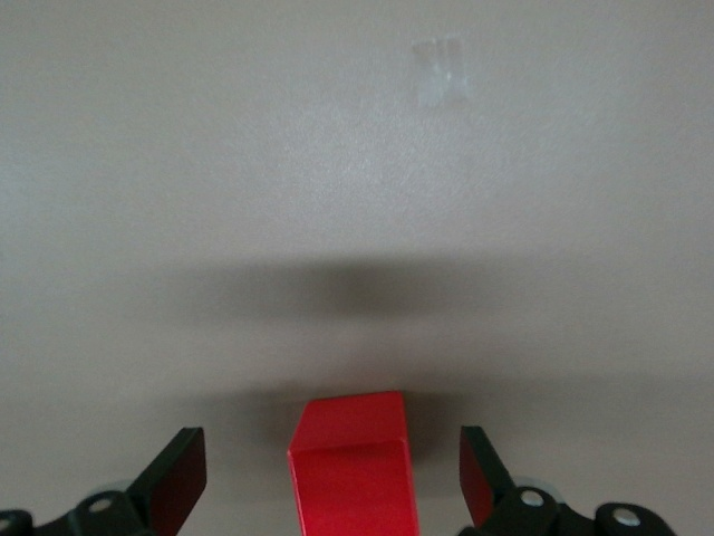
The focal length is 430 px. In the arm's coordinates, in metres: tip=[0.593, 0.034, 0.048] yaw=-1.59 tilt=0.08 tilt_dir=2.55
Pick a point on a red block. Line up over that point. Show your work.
Red block: pixel (348, 455)
Going straight down, the gripper lands at: (345, 376)
Gap right in the picture ≈ 0.004 m
Gap up in the picture ≈ -0.013 m
Picture right, in the arm's axes = (cos(yaw), sin(yaw)) = (cos(-1.59), sin(-1.59)) = (-0.019, -1.000)
Picture up, in the arm's axes = (-sin(yaw), cos(yaw)) = (1.000, -0.019)
Move = gap right * picture right + gap up * picture up = 0.004 * (-0.019, -1.000) + (-0.013) * (1.000, -0.019) = (-0.013, -0.004) m
New position = tip + move = (0.593, 0.034) + (-0.013, -0.004) = (0.580, 0.030) m
Distance to move = sqrt((-0.013)^2 + (-0.004)^2) = 0.014 m
Lined up to begin with (within 0.02 m)? 0.014 < 0.02, so yes
